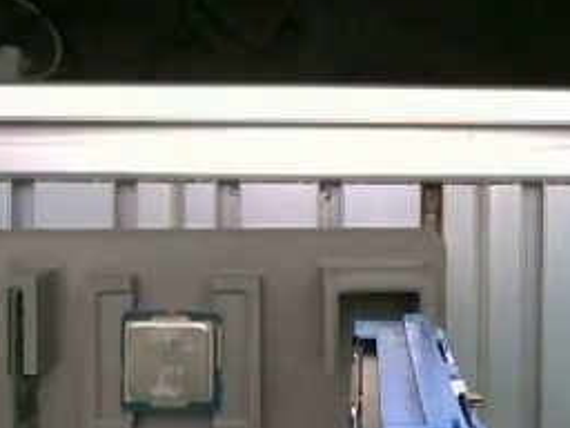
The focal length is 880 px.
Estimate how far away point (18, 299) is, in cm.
31.3
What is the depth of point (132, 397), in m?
0.322
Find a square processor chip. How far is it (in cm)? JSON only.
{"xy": [170, 360], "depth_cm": 32.2}
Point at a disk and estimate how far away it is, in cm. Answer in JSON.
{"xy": [417, 393], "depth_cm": 18.7}
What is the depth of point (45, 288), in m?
0.319
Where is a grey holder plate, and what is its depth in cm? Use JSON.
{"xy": [79, 293], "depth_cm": 32.9}
